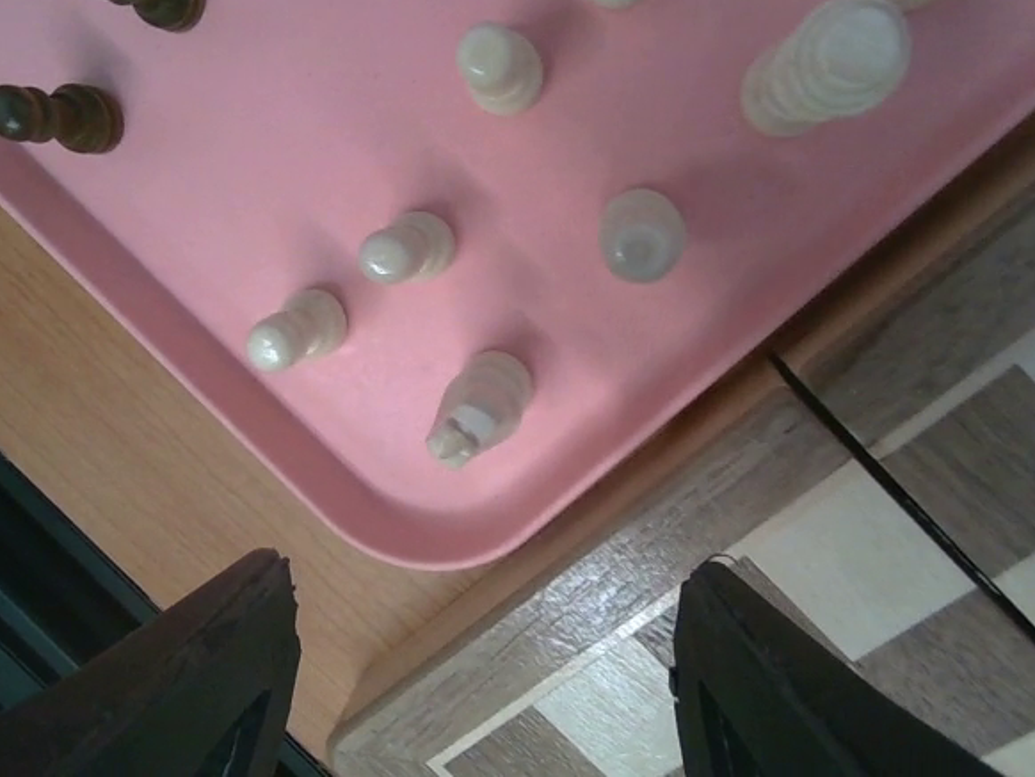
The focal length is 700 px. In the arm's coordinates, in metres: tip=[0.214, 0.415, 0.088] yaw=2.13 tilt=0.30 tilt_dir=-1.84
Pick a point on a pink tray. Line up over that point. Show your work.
Pink tray: pixel (308, 118)
Spot straight below the gripper: (556, 429)
Gap right in the image ≈ -0.058 m
Gap up in the image ≈ 0.069 m
Image right, in the arm's axes = (cos(yaw), sin(yaw)) = (cos(2.13), sin(2.13)) = (-0.531, 0.848)
Image up, in the arm's axes = (-sin(yaw), cos(yaw)) = (-0.848, -0.531)
Move = gap right × image right + gap up × image up = -0.058 × (-0.531, 0.848) + 0.069 × (-0.848, -0.531) = (-0.028, -0.086) m
Target = tip + move = (0.214, 0.415) + (-0.028, -0.086) = (0.186, 0.329) m
Length of the move = √((-0.028)² + (-0.086)²) = 0.090 m
Lined up already (within 0.02 m)? 0.090 ≥ 0.02, so no
